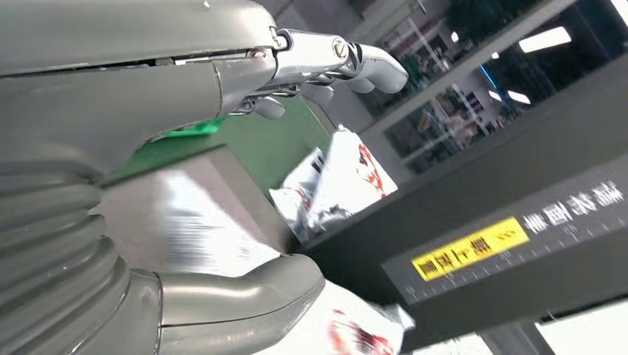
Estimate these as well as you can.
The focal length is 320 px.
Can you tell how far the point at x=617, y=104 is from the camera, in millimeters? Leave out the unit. 204
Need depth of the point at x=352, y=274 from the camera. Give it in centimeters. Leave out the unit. 31.4
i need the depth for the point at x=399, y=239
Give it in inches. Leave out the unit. 11.2
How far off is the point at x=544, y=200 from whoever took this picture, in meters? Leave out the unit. 0.234
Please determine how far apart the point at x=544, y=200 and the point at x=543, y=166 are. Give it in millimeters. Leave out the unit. 26
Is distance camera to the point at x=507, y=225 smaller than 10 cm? no
